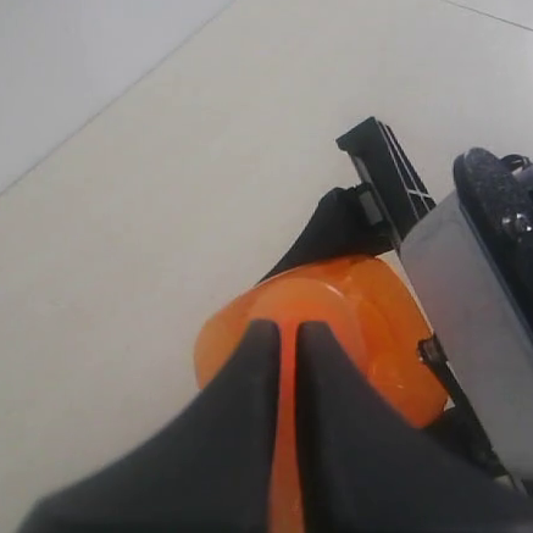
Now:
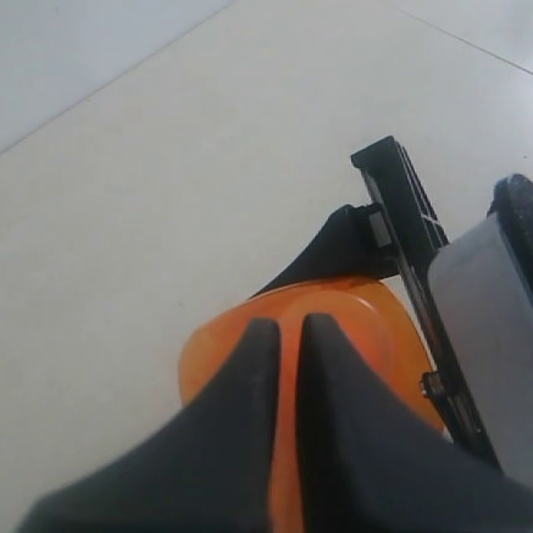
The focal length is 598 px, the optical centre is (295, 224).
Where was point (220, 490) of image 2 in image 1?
on the gripper
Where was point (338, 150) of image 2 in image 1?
hidden
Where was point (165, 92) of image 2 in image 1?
[180, 96]
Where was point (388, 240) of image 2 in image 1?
[379, 218]
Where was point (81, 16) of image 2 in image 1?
[91, 35]
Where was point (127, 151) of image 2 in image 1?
[149, 158]
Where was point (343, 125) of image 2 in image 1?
[354, 108]
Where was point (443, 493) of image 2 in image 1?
on the gripper
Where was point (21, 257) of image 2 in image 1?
[61, 269]
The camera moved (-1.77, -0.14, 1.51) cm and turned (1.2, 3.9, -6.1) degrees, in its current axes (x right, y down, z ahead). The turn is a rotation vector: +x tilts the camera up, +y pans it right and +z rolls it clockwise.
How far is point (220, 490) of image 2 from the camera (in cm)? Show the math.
In image 1: it moves with the camera, so can't triangulate
Depth ≈ 5.9 cm
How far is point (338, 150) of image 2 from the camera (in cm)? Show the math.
In image 1: hidden, so can't triangulate
Depth ≈ 56.9 cm
